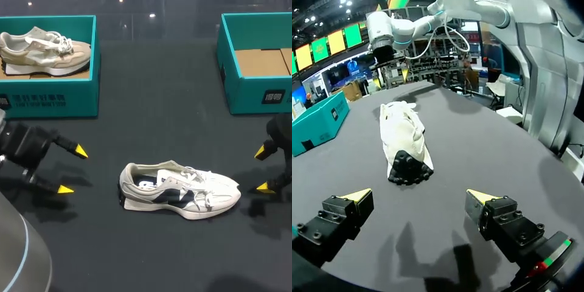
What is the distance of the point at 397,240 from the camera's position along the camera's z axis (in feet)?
0.470

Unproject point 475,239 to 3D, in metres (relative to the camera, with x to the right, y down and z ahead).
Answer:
(0.056, 0.130, 0.141)

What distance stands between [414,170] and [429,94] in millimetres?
543

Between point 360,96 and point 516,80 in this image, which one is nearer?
point 516,80

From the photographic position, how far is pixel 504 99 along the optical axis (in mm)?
1122

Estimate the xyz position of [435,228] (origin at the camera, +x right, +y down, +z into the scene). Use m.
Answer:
(0.000, 0.120, 0.161)

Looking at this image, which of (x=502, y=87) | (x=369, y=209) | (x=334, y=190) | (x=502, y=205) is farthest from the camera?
(x=502, y=87)

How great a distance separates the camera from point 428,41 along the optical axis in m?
1.877

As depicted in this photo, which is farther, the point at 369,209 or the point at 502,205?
the point at 369,209

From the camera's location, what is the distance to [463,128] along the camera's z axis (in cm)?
36.0

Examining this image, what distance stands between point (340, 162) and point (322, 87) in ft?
19.486

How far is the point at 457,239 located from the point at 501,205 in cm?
12.1

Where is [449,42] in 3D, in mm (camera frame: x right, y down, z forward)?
(308, -2208, 2090)

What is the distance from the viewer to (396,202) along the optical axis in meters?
0.199

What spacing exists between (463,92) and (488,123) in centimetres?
286.7

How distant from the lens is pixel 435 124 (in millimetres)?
391

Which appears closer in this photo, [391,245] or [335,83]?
[391,245]

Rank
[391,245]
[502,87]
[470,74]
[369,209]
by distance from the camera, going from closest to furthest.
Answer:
1. [369,209]
2. [391,245]
3. [502,87]
4. [470,74]

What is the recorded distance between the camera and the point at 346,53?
3283mm

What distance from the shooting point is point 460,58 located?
7.848 feet

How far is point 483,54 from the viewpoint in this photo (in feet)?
11.630

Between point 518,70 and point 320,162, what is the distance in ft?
5.108

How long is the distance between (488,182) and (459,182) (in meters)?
0.056
